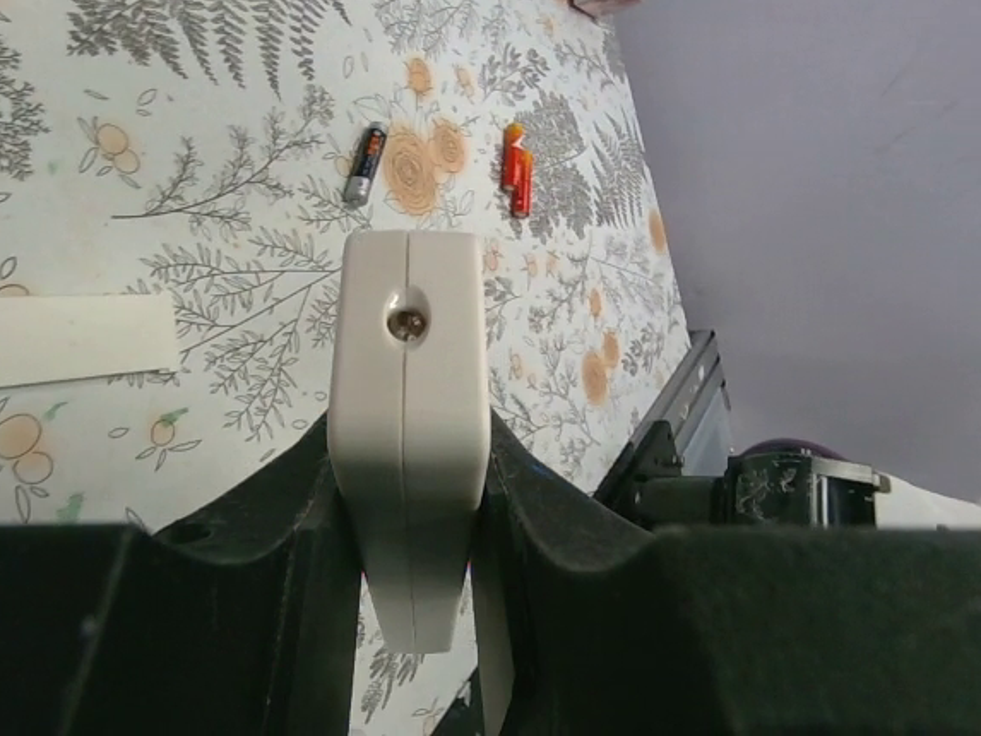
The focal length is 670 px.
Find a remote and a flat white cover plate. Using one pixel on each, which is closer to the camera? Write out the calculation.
Remote: at (406, 379), depth: about 8.1 cm
Flat white cover plate: at (69, 341), depth: about 18.9 cm
Comparison: 8.1 < 18.9
Closer: remote
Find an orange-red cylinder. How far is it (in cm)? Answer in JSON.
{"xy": [517, 170], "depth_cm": 40.0}
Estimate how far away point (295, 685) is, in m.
0.066
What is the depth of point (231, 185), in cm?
24.4
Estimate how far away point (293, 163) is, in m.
0.270
